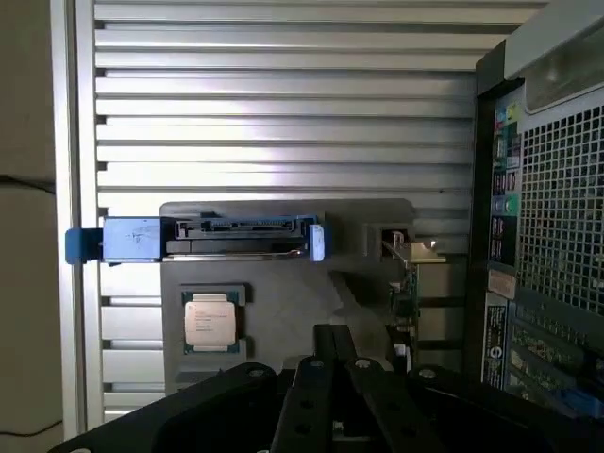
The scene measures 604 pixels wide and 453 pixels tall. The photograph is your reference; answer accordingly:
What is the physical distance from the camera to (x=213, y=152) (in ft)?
1.042

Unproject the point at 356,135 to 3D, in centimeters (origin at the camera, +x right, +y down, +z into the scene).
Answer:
(4.7, -8.2, 31.7)

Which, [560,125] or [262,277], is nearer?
[560,125]

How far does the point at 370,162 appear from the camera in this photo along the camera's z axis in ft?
1.045

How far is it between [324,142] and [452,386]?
0.250 m

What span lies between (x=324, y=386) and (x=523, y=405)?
1.89 inches

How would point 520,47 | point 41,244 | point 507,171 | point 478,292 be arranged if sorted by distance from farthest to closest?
point 41,244, point 478,292, point 507,171, point 520,47

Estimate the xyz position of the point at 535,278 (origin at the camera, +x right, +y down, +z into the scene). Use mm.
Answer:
(154, 32, 243)

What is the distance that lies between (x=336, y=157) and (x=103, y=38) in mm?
220

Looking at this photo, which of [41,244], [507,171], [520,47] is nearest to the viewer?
[520,47]

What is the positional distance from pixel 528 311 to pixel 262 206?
0.215 m

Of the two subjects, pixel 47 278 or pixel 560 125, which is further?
pixel 47 278

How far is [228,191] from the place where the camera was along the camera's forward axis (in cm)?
32.0

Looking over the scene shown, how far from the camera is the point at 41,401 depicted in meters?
1.152

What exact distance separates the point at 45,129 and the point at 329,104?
114.0 cm

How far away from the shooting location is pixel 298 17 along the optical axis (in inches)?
12.24

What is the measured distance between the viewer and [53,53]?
30.7 cm

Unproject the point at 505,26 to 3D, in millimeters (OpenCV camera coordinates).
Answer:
(172, -172, 310)

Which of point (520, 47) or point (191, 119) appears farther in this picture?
point (191, 119)

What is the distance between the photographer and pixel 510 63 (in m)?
0.251

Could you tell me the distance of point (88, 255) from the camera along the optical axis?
0.161 metres

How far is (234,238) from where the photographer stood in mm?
167

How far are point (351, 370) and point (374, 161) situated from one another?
23.8 centimetres
